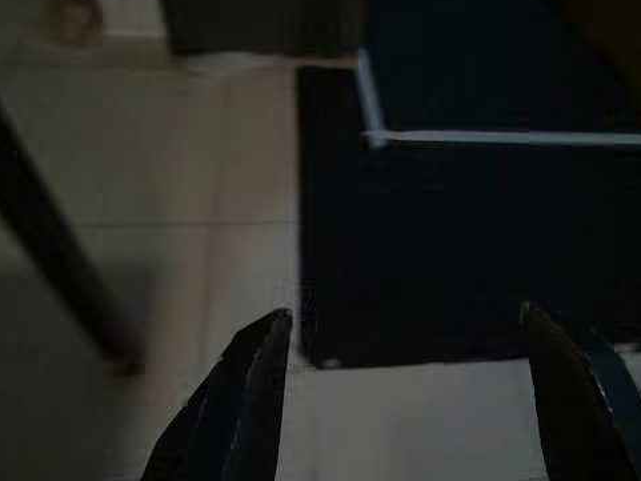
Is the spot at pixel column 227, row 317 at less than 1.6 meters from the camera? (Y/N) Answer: Y
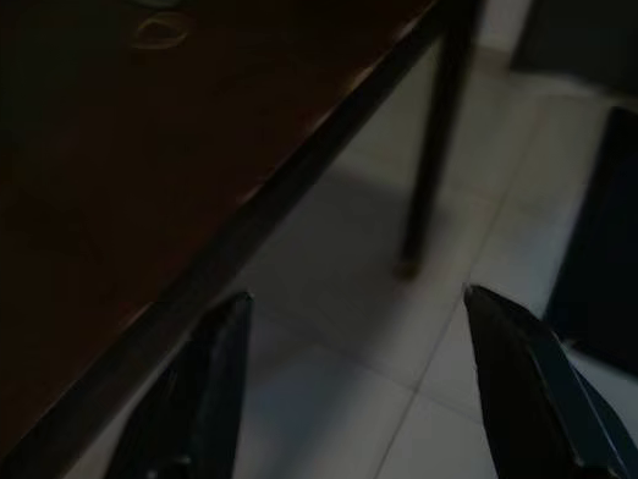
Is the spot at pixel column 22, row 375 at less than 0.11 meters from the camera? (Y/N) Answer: N
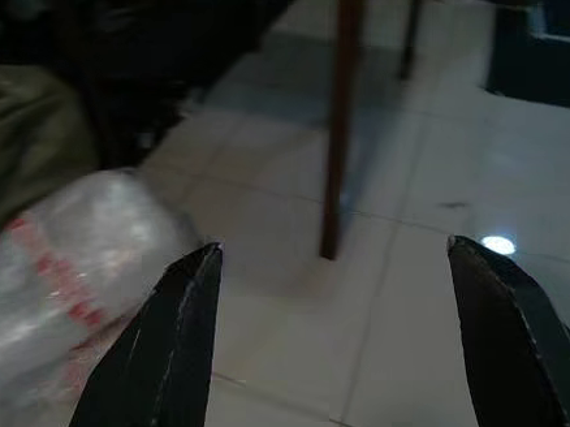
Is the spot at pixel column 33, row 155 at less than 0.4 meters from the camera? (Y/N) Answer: N
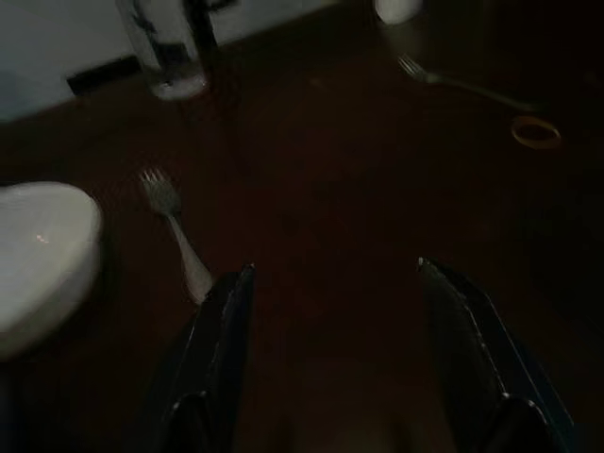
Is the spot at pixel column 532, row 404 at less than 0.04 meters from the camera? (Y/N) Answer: N
